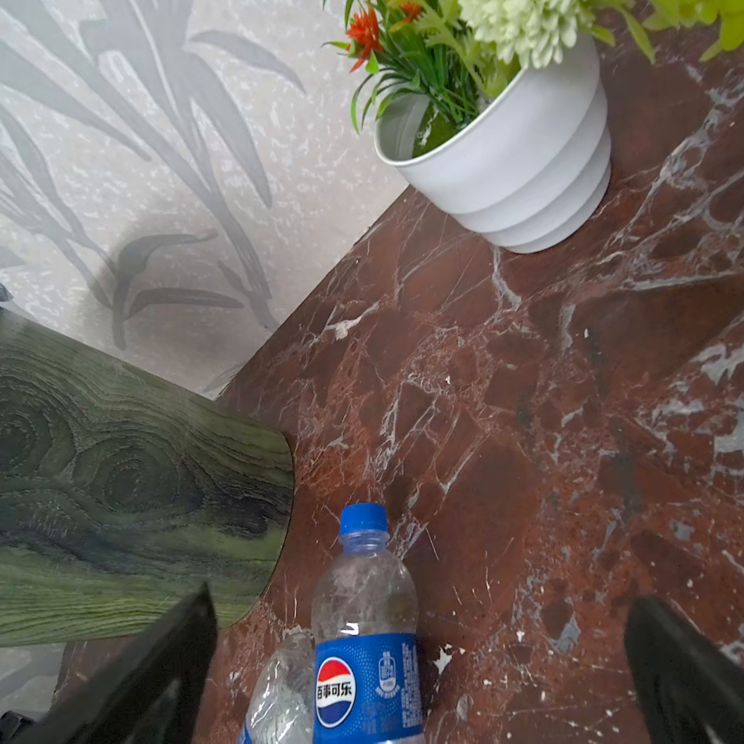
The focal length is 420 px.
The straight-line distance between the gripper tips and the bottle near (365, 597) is 0.15 m.
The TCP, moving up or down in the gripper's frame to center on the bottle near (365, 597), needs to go 0.12 m down.
